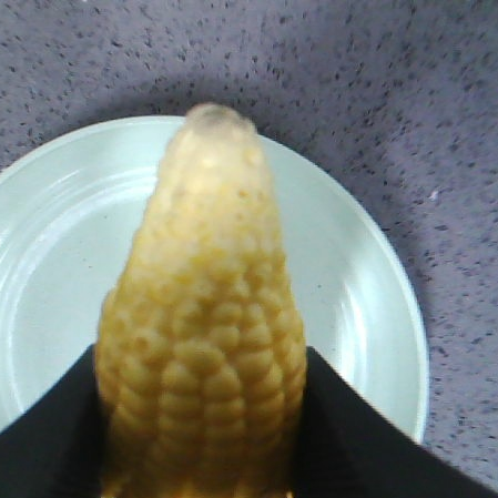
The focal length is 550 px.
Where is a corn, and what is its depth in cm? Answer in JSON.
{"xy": [200, 346], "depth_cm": 8.5}
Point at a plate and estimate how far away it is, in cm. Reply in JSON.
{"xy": [28, 263], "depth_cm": 22.7}
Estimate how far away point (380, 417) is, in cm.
8.9
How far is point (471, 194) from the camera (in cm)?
21.9
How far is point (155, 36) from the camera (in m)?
0.23
